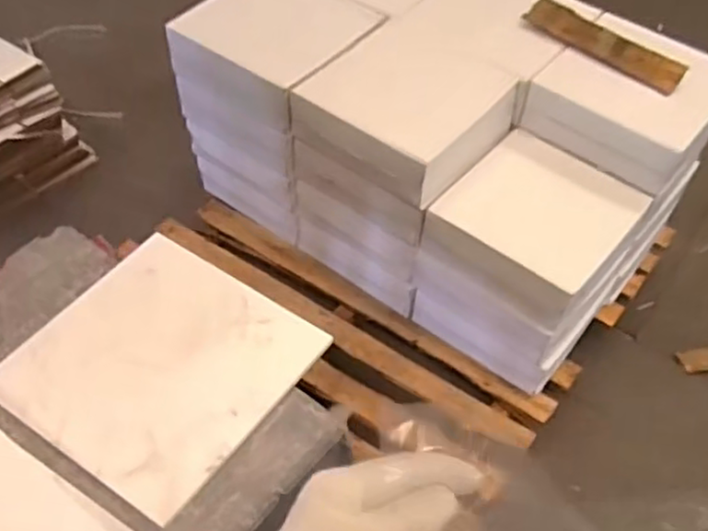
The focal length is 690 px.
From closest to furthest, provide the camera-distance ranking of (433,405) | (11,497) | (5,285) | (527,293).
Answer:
1. (11,497)
2. (5,285)
3. (527,293)
4. (433,405)

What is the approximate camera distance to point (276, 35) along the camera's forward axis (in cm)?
150.6

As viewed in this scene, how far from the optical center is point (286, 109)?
1.43 m

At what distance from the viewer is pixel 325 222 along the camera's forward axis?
1556mm

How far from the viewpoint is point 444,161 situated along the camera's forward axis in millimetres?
1290

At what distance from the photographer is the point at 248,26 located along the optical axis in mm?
1511

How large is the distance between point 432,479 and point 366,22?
4.456ft

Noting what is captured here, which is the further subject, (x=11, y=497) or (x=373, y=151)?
(x=373, y=151)

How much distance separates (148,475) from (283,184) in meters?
0.93

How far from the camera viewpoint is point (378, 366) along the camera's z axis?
4.773 feet

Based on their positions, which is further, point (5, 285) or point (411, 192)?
point (411, 192)

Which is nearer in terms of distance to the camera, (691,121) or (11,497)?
(11,497)

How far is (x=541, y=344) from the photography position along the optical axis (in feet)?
4.21

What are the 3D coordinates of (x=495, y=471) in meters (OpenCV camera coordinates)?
(0.287, 0.416, 1.332)

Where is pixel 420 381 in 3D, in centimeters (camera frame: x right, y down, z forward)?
(14.2, 24.8, 143.2)

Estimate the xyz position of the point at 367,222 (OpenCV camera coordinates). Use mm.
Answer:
(31, -82, 1427)

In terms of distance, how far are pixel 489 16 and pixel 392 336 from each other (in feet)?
2.33

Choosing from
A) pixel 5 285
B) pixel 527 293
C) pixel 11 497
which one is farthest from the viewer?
pixel 527 293

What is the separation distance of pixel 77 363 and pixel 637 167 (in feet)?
3.48

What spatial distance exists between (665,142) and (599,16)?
41.2 cm

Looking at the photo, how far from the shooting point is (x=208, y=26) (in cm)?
148.9

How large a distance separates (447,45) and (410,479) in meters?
1.30

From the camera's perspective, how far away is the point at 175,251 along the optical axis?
96.8 centimetres
